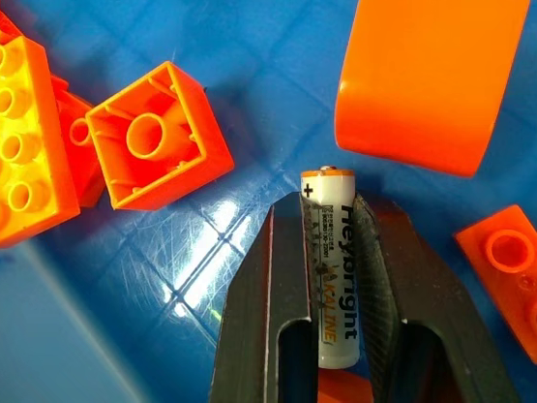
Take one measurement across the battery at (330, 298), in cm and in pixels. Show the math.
Real size ≈ 4.7 cm
Edges: (327, 167), (333, 369)
Apparent size = √((333 - 327)² + (369 - 167)²) = 202 px
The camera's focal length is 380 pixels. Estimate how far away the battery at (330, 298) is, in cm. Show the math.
Distance from the camera = focal length · real size / apparent size = 380 · 4.7 / 202 = 8.8 cm
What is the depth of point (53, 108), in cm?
11.9
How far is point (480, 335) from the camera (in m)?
0.057
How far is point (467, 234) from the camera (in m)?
0.089
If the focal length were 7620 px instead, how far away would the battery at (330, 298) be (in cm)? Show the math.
Distance from the camera = focal length · real size / apparent size = 7620 · 4.7 / 202 = 177.3 cm
